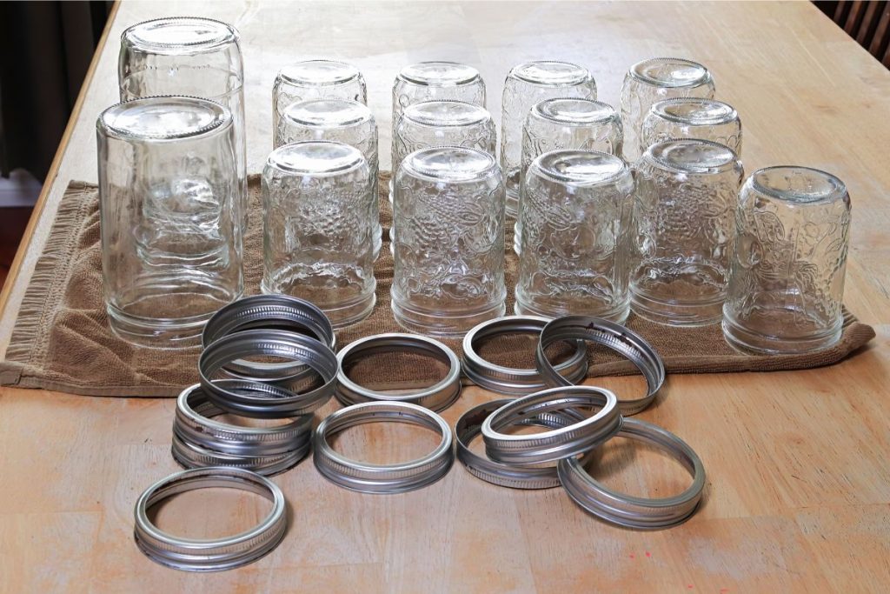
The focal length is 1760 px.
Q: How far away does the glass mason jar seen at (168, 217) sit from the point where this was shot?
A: Looks like 1.076 meters.
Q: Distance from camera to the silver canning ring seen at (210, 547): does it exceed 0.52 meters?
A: yes
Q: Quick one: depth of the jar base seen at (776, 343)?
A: Approximately 1.070 meters.
